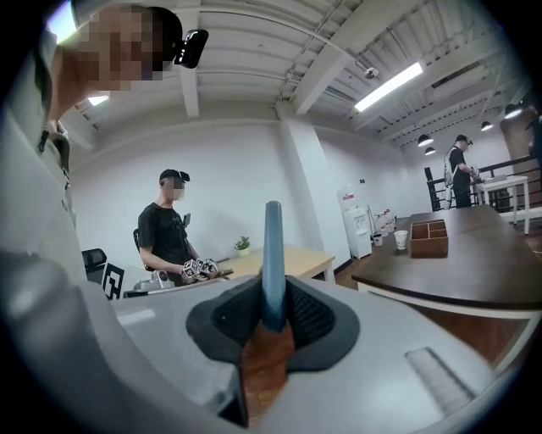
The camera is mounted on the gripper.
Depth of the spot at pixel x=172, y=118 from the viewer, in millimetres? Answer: Depth: 1179 millimetres.
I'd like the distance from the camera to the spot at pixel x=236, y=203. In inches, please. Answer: 59.4 inches, roughly.
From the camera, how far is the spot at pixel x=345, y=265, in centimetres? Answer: 174.7 centimetres.
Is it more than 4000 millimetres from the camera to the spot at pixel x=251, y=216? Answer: No.
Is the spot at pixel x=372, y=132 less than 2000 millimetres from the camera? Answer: No.
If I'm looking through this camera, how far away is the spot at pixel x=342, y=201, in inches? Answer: Approximately 78.0 inches.
